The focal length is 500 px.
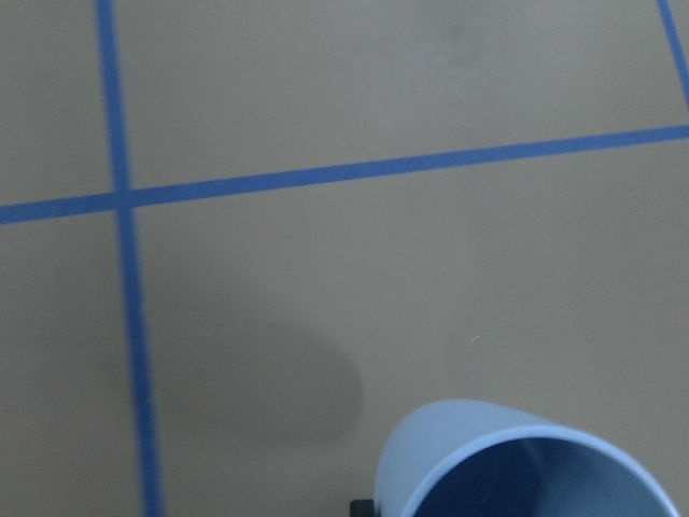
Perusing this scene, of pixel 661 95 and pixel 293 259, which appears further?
pixel 661 95

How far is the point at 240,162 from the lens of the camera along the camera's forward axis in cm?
29.7

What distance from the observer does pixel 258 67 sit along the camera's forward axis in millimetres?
309

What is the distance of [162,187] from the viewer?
0.285 metres

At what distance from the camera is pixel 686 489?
324mm

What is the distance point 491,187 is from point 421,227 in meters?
0.057

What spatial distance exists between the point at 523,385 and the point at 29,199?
30.5 centimetres

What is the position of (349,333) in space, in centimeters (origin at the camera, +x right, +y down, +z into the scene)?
(0.2, 4.2, 29.4)

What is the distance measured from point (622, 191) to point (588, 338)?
10.8cm

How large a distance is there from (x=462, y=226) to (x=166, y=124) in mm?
190

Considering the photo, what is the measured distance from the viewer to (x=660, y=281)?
34.5 cm

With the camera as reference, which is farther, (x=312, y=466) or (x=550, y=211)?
(x=550, y=211)

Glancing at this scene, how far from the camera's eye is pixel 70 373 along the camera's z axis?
261mm

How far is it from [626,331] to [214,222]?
275 millimetres

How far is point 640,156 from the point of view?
357mm

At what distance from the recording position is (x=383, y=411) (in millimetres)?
291

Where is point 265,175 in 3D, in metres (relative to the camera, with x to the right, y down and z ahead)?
(-0.047, -0.051, 0.298)

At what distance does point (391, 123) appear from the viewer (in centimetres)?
32.1

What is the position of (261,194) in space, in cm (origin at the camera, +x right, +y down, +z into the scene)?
(-5.0, -4.0, 29.6)

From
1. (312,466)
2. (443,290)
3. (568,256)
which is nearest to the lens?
(312,466)

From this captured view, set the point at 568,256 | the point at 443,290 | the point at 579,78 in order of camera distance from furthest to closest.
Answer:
the point at 579,78
the point at 568,256
the point at 443,290

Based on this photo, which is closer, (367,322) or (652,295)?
(367,322)

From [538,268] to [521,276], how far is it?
0.014m
